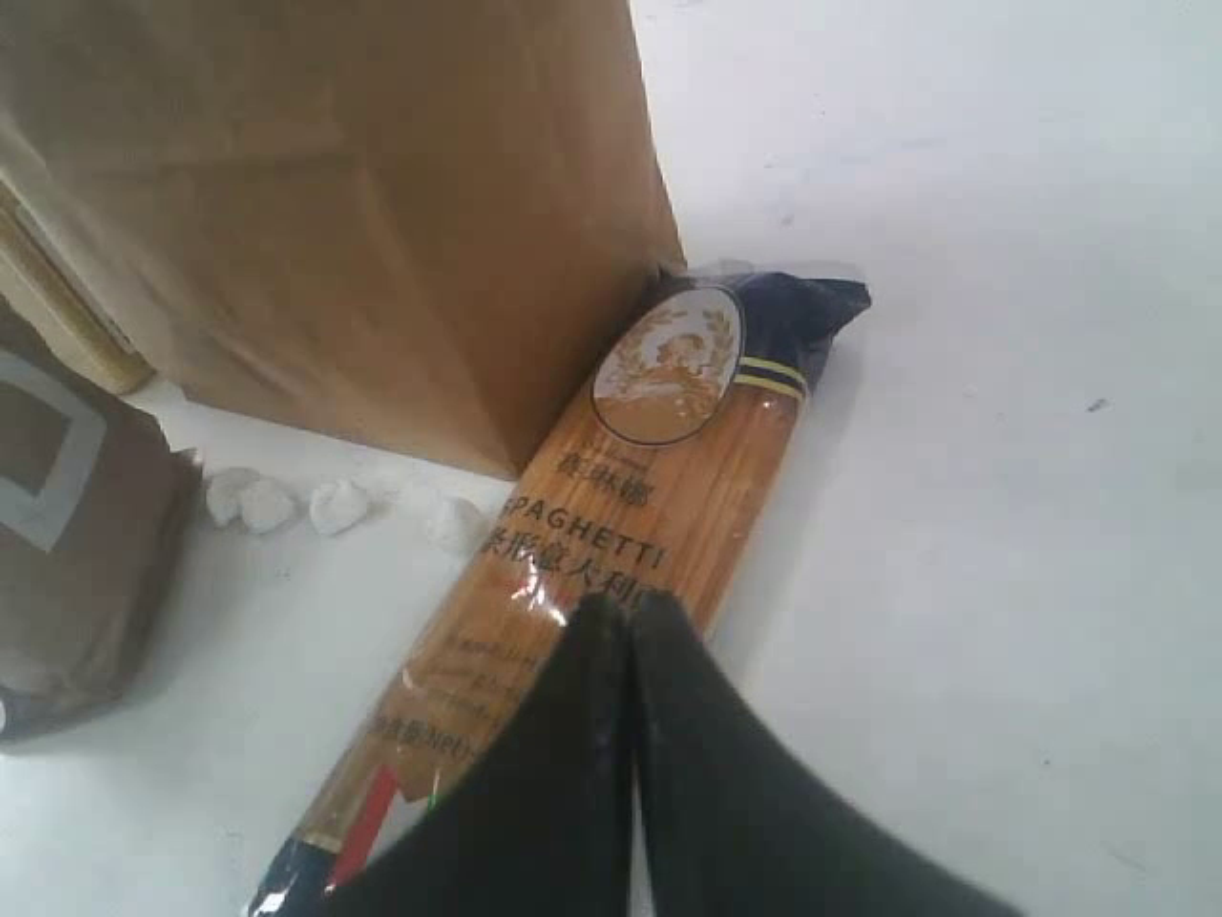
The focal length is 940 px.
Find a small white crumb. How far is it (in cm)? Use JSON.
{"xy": [337, 501], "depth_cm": 35.7}
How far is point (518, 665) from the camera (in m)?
0.261
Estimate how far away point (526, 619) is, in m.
0.271
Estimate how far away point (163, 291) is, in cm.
35.1
